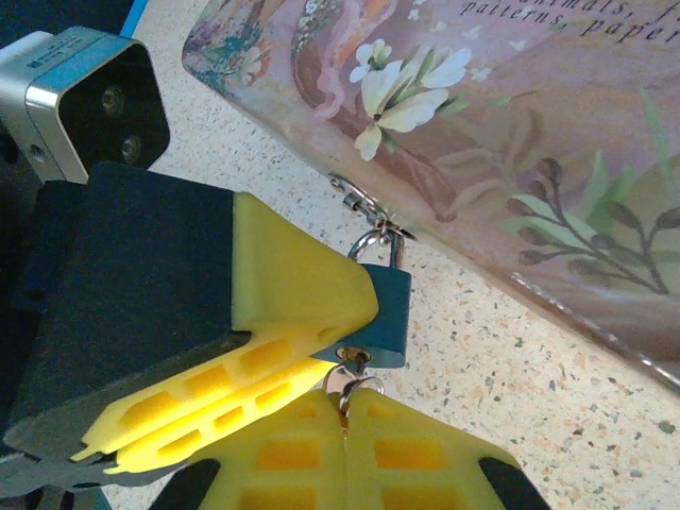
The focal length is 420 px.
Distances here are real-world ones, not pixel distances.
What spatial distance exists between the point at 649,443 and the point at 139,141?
0.187 meters

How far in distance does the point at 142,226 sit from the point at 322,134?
0.052 metres

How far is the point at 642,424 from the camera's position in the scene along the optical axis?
0.401 ft

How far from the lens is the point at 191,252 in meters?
0.081

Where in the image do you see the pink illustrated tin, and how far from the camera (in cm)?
(510, 138), 8.0 cm

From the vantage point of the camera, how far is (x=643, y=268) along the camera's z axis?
62mm

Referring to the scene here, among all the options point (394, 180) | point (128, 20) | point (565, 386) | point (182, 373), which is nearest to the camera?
point (182, 373)

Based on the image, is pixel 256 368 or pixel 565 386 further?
pixel 565 386

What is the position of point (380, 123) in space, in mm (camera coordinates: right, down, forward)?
(10, -33, 100)

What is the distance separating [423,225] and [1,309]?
0.083m

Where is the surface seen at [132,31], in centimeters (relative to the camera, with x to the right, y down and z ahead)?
(-25.8, -28.1, 50.7)

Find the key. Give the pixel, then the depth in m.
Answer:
(347, 372), 0.102 m

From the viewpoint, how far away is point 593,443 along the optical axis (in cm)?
12.8

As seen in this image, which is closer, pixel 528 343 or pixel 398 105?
pixel 398 105

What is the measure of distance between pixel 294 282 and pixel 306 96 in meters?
0.062

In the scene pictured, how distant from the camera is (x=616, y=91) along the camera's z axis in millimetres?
71

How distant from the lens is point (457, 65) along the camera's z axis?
0.092m

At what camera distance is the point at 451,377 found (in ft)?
0.520

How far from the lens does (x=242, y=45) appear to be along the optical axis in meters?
0.147

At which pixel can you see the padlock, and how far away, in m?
[387, 306], 0.099 m
